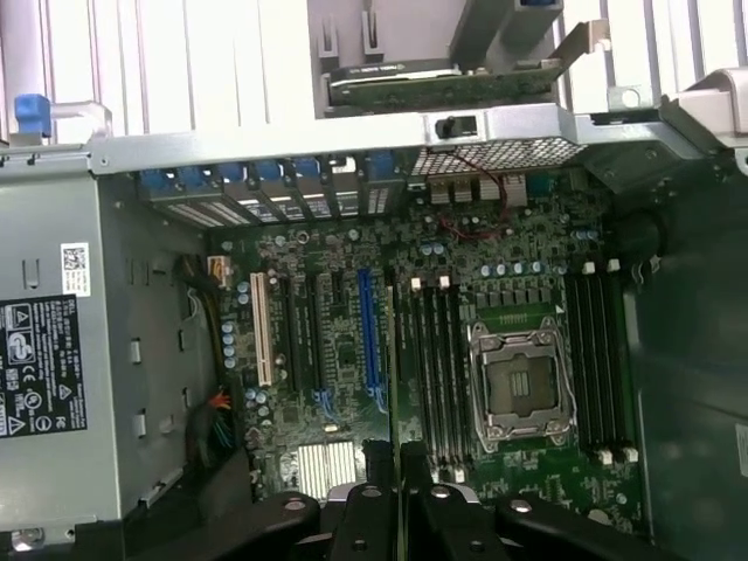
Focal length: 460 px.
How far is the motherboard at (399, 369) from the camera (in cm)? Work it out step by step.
Real size ≈ 31.0 cm
Edges: (233, 387), (624, 346)
Apparent size = √((624 - 233)² + (387 - 346)²) = 393 px
Distance = focal length × real size / apparent size = 460 × 31.0 / 393 = 36.3 cm
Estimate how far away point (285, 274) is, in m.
0.364
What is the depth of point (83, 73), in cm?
38.1
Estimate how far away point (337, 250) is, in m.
0.366
